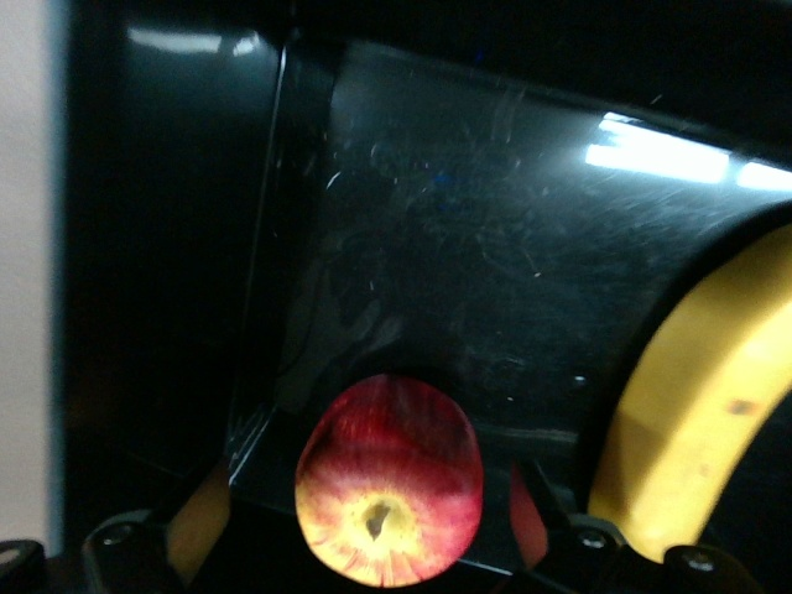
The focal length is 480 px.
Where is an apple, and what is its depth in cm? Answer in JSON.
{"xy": [386, 496], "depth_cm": 15.6}
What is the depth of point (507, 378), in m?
0.21
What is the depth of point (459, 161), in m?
0.19
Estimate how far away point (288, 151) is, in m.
0.19
